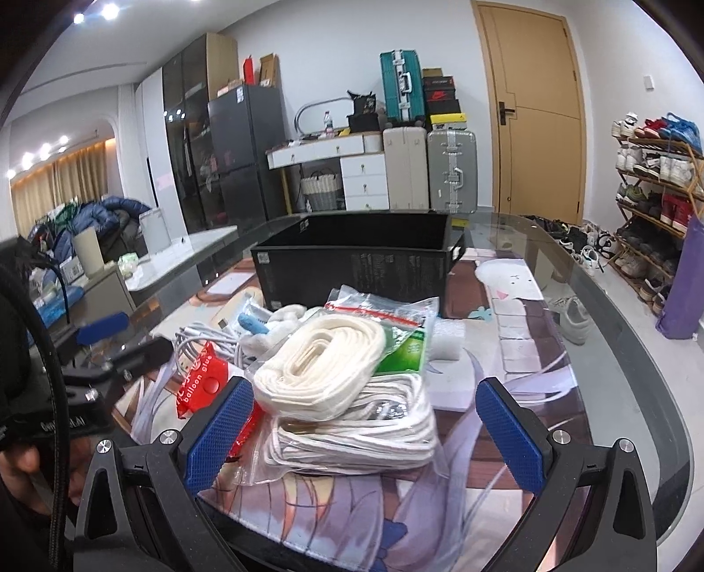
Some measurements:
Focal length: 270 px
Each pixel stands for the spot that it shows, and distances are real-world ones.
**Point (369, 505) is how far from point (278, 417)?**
0.069 m

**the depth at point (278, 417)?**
0.137 m

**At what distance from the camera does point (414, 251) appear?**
0.187 m

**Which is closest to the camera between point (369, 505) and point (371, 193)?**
Point (369, 505)

